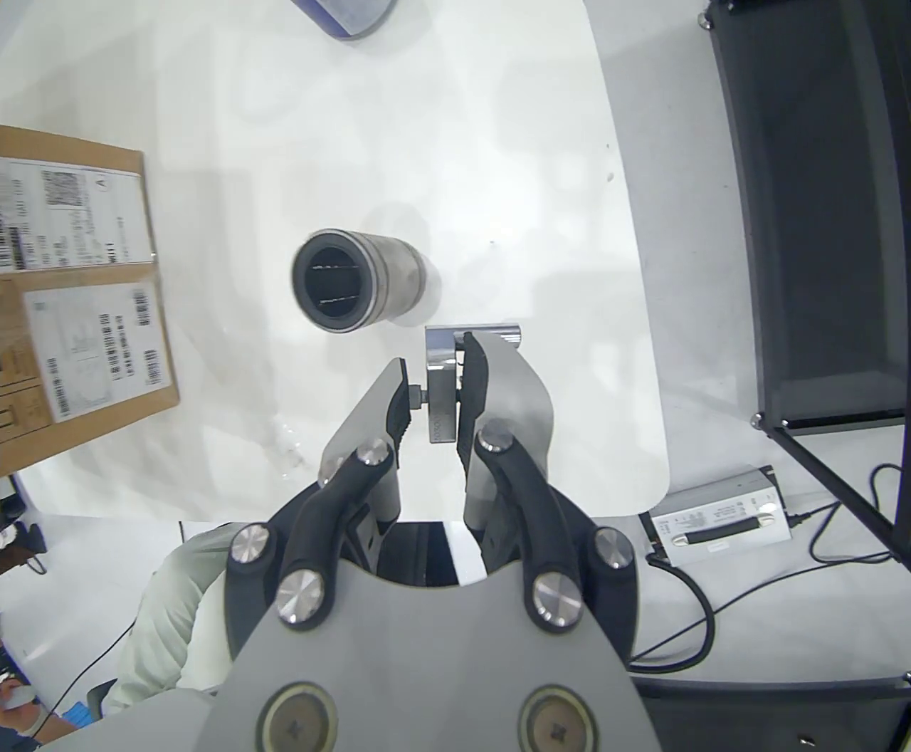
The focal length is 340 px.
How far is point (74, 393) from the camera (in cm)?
24.3
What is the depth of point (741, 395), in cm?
68.6
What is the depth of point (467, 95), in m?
0.186
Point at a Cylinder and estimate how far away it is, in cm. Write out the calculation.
Position in the image: (374, 265)
Opposite edges: (350, 331), (365, 234)
Apparent size = sqrt((365 - 350)^2 + (331 - 234)^2) = 98 px
Real size ≈ 4.9 cm
Depth = focal length * real size / apparent size = 340 * 4.9 / 98 = 17.0 cm
